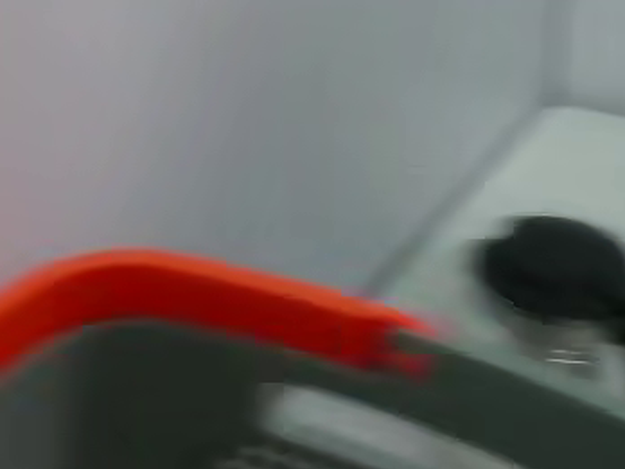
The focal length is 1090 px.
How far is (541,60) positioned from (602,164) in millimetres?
117

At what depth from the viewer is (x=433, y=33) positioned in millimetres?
709

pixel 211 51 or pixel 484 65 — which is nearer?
pixel 211 51

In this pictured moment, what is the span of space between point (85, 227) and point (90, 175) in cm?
2.2

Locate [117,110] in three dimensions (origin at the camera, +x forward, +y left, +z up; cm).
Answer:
(46.1, 8.1, 5.2)

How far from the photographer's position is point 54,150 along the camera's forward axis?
1.430 feet

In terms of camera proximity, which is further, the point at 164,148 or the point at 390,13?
the point at 390,13

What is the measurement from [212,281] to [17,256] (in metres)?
0.100

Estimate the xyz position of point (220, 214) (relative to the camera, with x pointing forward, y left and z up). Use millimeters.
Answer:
(547, 46, 10)

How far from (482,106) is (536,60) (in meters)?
0.104

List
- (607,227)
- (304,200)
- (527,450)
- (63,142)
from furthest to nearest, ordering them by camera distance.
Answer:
(607,227) > (304,200) > (63,142) > (527,450)

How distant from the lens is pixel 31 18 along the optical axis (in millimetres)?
409

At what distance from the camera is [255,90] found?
546 mm

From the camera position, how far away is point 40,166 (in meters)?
0.432

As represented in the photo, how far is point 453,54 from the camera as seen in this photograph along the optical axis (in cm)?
74.6

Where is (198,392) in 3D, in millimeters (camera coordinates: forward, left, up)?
(401, 41, -57)

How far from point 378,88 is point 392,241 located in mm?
119

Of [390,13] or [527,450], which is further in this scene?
[390,13]

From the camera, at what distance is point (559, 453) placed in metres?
0.336

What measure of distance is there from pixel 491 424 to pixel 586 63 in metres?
0.610

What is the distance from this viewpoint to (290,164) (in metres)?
0.592

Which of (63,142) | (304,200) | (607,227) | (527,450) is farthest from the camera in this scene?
(607,227)

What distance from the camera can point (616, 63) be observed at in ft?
2.901
